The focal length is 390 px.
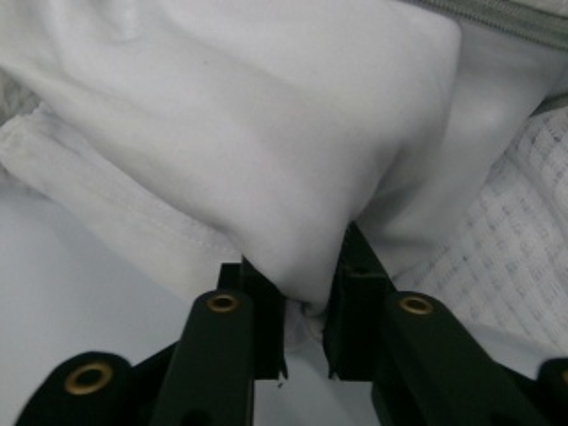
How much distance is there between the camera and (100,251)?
134 mm

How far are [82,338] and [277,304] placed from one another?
79mm

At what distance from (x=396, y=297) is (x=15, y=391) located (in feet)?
0.380

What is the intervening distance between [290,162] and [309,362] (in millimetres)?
51

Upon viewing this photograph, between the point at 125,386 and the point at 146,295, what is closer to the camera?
the point at 125,386

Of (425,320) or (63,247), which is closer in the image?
(425,320)

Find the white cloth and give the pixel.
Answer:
(238, 134)

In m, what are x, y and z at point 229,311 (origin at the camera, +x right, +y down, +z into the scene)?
(-0.009, 0.017, 0.066)

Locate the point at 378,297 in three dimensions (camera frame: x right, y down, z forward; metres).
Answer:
(0.018, 0.016, 0.073)

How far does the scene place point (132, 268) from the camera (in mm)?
120

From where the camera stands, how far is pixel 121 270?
0.407 feet

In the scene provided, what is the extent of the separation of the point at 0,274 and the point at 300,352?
111 millimetres

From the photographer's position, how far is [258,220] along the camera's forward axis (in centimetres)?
8.1

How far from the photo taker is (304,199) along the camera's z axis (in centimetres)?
8.2

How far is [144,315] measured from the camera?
0.123m

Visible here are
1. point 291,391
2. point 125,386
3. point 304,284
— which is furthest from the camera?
point 291,391

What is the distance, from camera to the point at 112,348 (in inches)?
4.63

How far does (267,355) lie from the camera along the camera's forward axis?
0.253 feet
